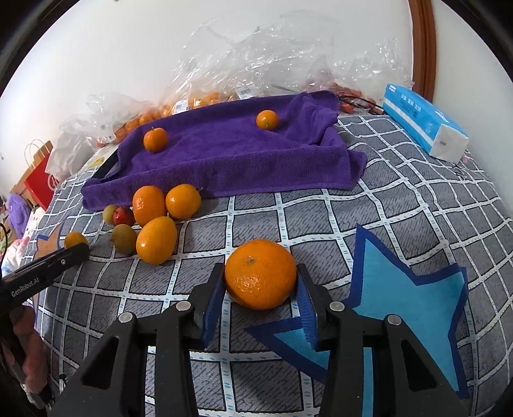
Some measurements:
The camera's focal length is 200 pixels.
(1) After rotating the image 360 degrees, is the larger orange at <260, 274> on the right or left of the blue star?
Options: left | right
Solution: left
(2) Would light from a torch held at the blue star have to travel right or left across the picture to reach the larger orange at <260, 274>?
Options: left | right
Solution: left
